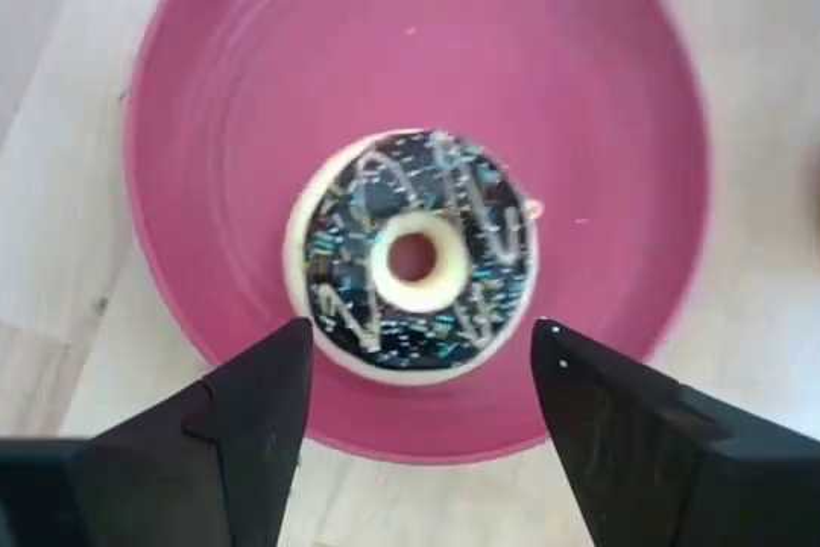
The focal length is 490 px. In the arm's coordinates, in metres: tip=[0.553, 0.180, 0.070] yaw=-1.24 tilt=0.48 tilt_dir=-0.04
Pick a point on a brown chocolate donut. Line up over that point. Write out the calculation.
Brown chocolate donut: at (413, 259)
Going straight down, the gripper lands at: (383, 342)
Error right in the picture ≈ 0.011 m
Error up in the picture ≈ 0.026 m
Picture right, in the arm's axes = (cos(yaw), sin(yaw)) = (cos(-1.24), sin(-1.24)) = (0.325, -0.946)
Picture up, in the arm's axes = (-sin(yaw), cos(yaw)) = (0.946, 0.325)
Move = error right × picture right + error up × picture up = 0.011 × (0.325, -0.946) + 0.026 × (0.946, 0.325) = (0.028, -0.002) m
Target = tip + move = (0.553, 0.180) + (0.028, -0.002) = (0.581, 0.178) m
Distance to move = √(0.028² + (-0.002)²) = 0.028 m
Lined up before moving (within 0.02 m)? 0.028 ≥ 0.02, so no
